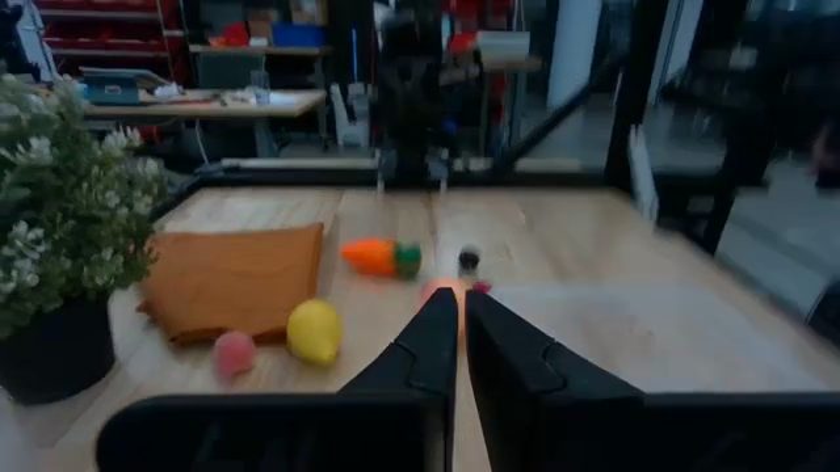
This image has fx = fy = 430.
In the pointing direction, the distance still to close between the jaws and the small pink ball seen at column 234, row 352 is 17.9 cm.
For the TCP to aim directly at the small yellow plastic lemon, the required in-plane correction is 9.6 cm to the left and 12.1 cm down.
The distance separating the potted plant from the fingertips is 25.3 cm.
Only counting the approach direction, the small yellow plastic lemon is forward of the fingertip plane by 18.9 cm.
The sideways correction needed to align the end effector with the small pink ball seen at column 234, row 352 is 15.6 cm to the left.
As shown by the wrist cam, the gripper reaches the small pink ball seen at column 234, row 352 in aim by moving down.
